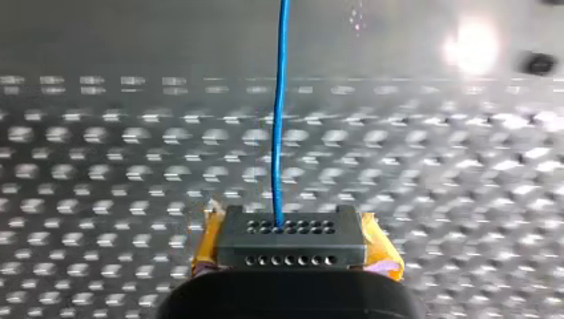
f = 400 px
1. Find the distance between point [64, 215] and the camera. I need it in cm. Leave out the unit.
21.9
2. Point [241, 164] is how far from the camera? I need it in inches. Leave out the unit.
8.0
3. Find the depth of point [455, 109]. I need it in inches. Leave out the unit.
7.5
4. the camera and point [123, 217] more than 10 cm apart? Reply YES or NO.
YES.
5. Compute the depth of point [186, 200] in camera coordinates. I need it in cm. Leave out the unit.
21.3
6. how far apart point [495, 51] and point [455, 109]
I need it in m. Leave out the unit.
0.030
